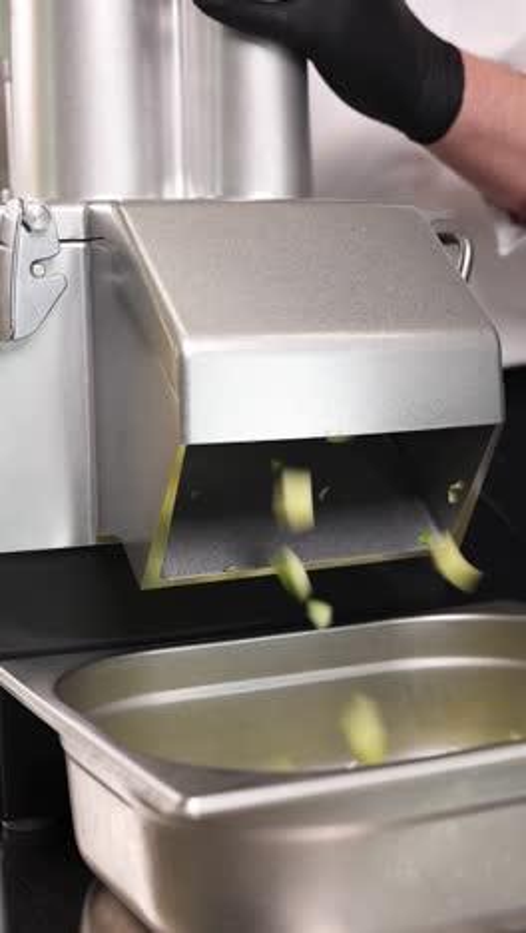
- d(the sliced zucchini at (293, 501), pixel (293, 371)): 0.1 m
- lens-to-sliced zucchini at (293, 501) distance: 1.2 m
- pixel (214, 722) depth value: 1.2 m
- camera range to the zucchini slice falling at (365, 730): 1.2 m
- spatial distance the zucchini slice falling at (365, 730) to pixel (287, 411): 0.2 m
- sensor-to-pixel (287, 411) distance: 1.1 m
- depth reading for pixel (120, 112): 1.2 m
